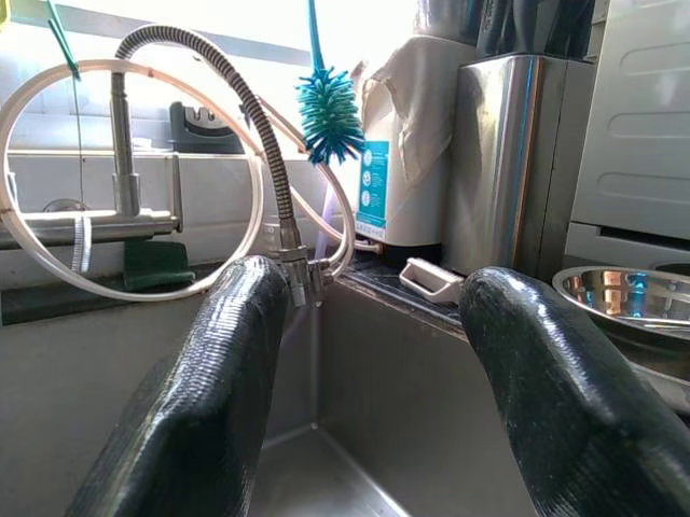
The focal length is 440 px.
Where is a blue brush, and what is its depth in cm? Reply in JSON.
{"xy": [327, 113], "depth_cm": 40.4}
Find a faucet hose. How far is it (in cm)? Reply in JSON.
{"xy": [271, 163], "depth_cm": 37.1}
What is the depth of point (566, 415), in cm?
6.1
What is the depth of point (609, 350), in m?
0.06
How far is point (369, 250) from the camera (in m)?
0.54
